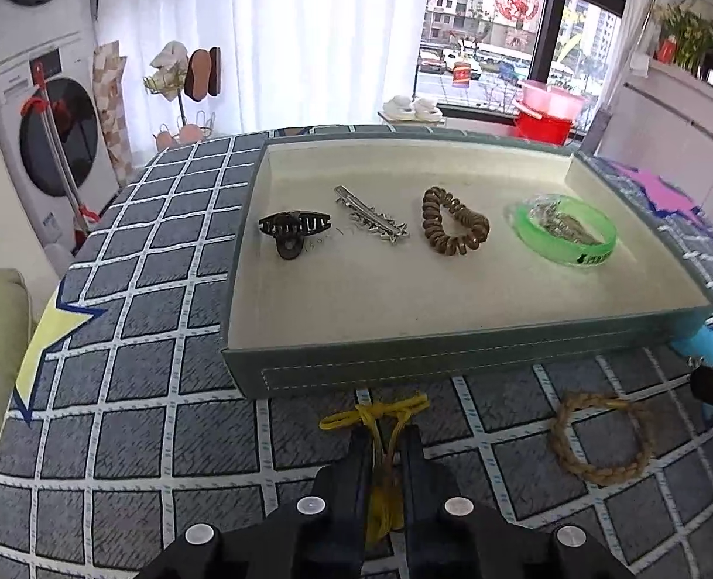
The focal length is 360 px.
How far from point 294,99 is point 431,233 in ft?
5.548

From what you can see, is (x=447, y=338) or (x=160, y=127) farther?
(x=160, y=127)

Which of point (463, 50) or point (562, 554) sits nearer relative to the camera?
point (562, 554)

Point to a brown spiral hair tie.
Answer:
[451, 221]

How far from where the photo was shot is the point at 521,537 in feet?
0.186

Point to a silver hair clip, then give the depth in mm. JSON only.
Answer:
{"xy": [372, 216], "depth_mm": 225}

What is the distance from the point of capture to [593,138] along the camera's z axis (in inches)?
65.03

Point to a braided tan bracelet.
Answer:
(600, 441)

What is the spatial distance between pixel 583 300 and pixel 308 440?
17.5 cm

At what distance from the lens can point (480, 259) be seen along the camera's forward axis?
208 mm

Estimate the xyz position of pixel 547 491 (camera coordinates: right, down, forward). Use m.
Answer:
(0.075, 0.078, 0.112)

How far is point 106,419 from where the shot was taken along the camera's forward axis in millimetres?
133

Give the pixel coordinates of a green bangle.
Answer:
(568, 230)

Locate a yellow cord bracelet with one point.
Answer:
[377,417]

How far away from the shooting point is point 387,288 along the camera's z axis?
188 millimetres

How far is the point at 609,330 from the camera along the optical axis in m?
0.143

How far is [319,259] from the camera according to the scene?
0.671 ft

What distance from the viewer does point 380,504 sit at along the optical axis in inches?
4.15

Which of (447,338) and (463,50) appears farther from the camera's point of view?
(463,50)

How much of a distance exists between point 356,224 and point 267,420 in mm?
138

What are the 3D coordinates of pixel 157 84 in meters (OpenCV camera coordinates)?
(-0.923, -0.980, 1.292)

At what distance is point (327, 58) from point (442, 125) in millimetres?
636

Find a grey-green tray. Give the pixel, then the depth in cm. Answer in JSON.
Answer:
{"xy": [442, 362], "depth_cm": 14.0}
